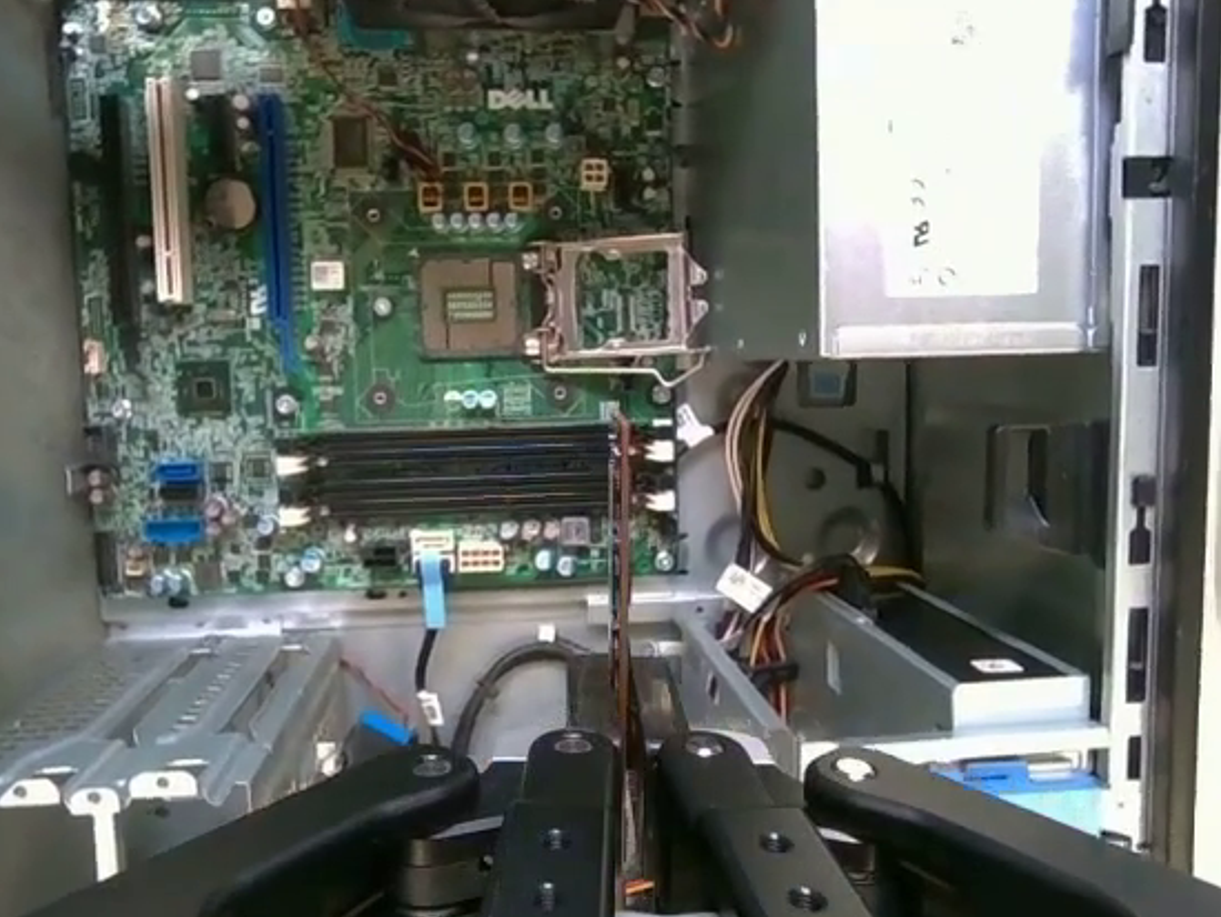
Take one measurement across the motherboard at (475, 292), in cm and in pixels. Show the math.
Actual span: about 24.7 cm
Edges: (81, 300), (689, 288)
Span in pixels = sqrt((689 - 81)^2 + (300 - 288)^2) = 608 px
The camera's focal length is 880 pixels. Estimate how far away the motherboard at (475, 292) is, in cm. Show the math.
Distance = focal length * actual span / span in pixels = 880 * 24.7 / 608 = 35.8 cm
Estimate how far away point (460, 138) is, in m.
0.35
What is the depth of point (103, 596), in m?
0.37
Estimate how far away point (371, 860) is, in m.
0.10
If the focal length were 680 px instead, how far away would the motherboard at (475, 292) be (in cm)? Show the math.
Distance = focal length * actual span / span in pixels = 680 * 24.7 / 608 = 27.6 cm
